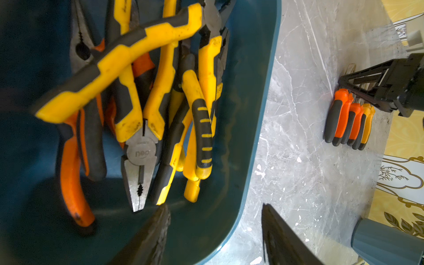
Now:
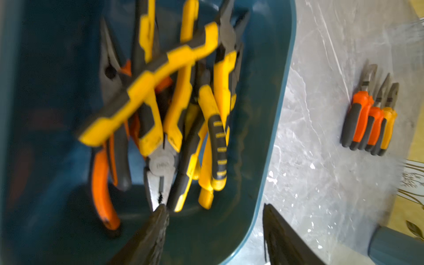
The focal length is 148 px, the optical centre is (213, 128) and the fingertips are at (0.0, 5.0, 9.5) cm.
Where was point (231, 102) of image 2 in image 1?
[217, 90]
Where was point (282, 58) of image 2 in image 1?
[267, 47]
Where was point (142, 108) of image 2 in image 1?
[117, 87]
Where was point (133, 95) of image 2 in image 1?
[105, 69]
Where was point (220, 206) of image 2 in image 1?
[207, 199]
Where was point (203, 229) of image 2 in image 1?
[188, 224]
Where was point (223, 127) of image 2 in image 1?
[208, 113]
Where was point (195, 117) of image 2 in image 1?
[179, 105]
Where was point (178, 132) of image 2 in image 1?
[159, 118]
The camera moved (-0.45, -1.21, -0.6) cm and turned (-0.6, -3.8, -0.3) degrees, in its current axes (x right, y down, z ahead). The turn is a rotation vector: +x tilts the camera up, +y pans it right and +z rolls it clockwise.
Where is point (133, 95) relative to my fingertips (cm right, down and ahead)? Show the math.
Same point in image 1: (105, 69)
Lens distortion: small
Without the rotation = (105, 69) rotated by (0.6, 3.8, 0.3) degrees = (119, 69)
Shift in y = 69 − 95 = -26 px
Pixels from centre = 69 − 128 = -59 px
Depth = (focal length × move down − pixels from centre × move ahead) / shift = (148 × (-1.21) − (-59) × (-0.6)) / (-26) = (-179.08 − 35.4) / (-26) = -214.48 / (-26) = 8.2 cm
Right of the camera = (x − centre x) × depth / focal length = (133 − 213) × 8.2 / 148 = -4.4 cm
Down from the camera = (y − centre y) × depth / focal length = (95 − 128) × 8.2 / 148 = -1.8 cm
Offset = (right, down, depth) − fingertips = (-4.4, -1.8, 8.2) − (0.0, 5.0, 9.5) = (-4.4, -6.8, -1.3) cm
Is that point where the fingertips would close? no
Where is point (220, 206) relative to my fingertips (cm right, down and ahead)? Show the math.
Same point in image 1: (207, 199)
Lens distortion: small
Without the rotation = (207, 199) rotated by (0.6, 3.8, 0.3) degrees = (216, 197)
Shift in y = 197 − 206 = -9 px, too small to triangulate
Depth by eye ≈ 16.0 cm
Right of the camera ≈ 0.8 cm
Down from the camera ≈ 7.9 cm
Offset = (right, down, depth) − fingertips = (0.8, 7.9, 16.0) − (0.0, 5.0, 9.5) = (0.8, 2.9, 6.5) cm
Is that point where the fingertips would close? no
